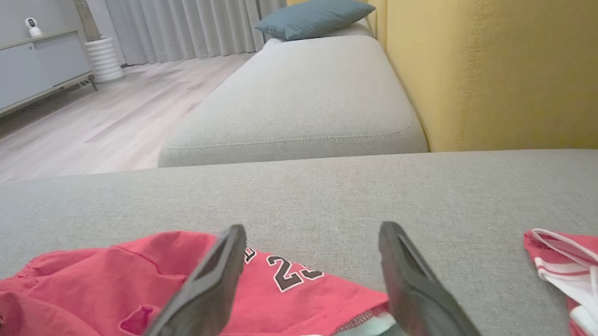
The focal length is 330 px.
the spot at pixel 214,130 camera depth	70.2 cm
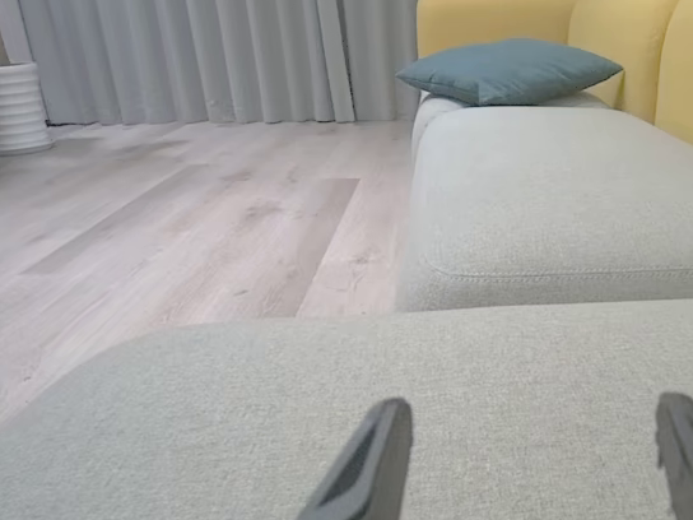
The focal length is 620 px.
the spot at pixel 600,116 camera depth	140.2 cm
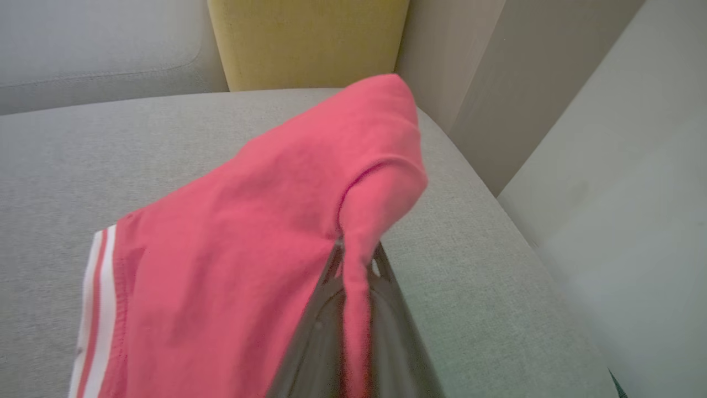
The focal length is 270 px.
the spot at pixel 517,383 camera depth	17.3 cm
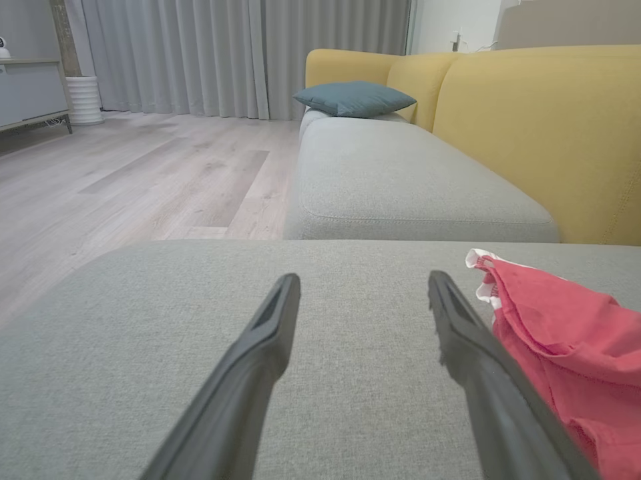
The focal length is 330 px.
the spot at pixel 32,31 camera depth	256.8 cm
